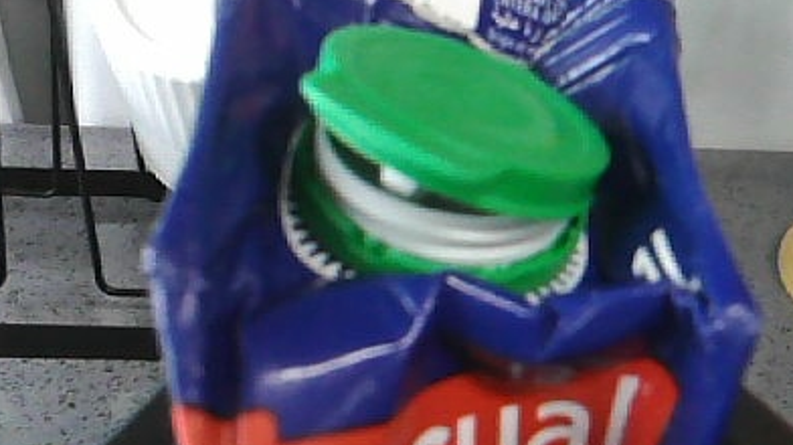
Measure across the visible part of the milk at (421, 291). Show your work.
Real span ≈ 4.5 cm
Endpoints: (150, 291), (747, 291)
Apparent span = 747 − 150 = 597 px
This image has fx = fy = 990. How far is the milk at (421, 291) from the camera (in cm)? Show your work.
Distance from the camera = focal length × real span / apparent span = 990 × 4.5 / 597 = 7.5 cm
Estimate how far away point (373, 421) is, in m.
0.071
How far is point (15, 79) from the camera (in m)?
0.528
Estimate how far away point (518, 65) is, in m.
0.104
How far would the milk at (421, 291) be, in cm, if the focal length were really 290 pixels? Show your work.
Distance from the camera = focal length × real span / apparent span = 290 × 4.5 / 597 = 2.2 cm
